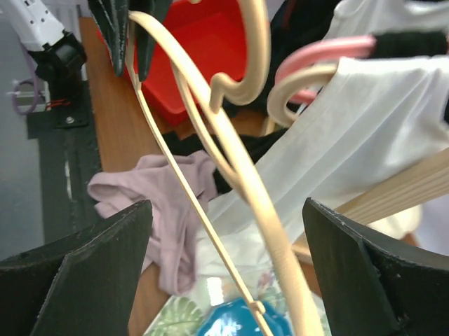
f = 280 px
In order to be centred horizontally, the white garment near x=373, y=122 would have to be shifted to the left.
Relative to the leaf-printed tray near x=183, y=314, the gripper is on the right.
The depth of the leaf-printed tray near x=183, y=314 relative to the white garment near x=373, y=122, from the camera's perspective: farther.
